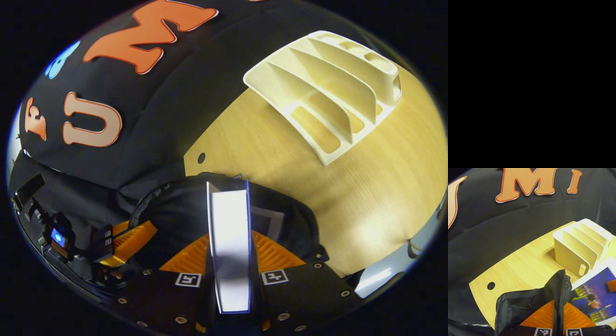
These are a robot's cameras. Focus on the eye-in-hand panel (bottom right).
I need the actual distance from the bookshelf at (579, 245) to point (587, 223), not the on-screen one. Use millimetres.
270 mm
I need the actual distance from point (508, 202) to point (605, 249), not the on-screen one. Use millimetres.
669 mm
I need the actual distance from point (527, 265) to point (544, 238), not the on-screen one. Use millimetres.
339 mm
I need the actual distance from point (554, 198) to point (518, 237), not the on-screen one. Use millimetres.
412 mm
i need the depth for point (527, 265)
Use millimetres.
612 mm
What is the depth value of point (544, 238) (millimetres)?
818 mm
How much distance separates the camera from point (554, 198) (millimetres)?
602 mm
